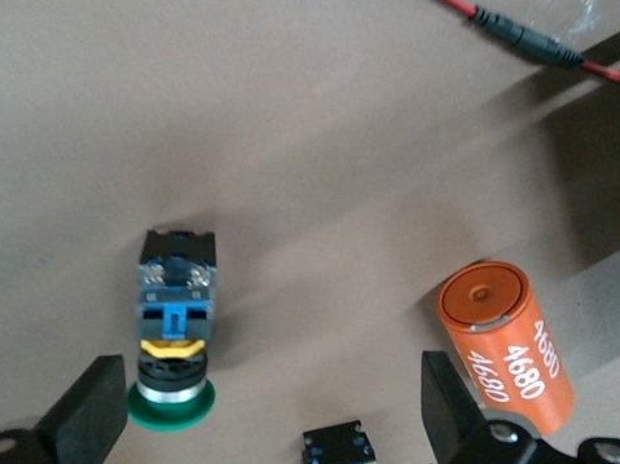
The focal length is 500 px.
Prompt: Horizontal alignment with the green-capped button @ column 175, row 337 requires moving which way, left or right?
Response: The answer is left.

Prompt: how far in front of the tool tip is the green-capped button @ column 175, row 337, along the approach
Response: 3.2 cm forward.

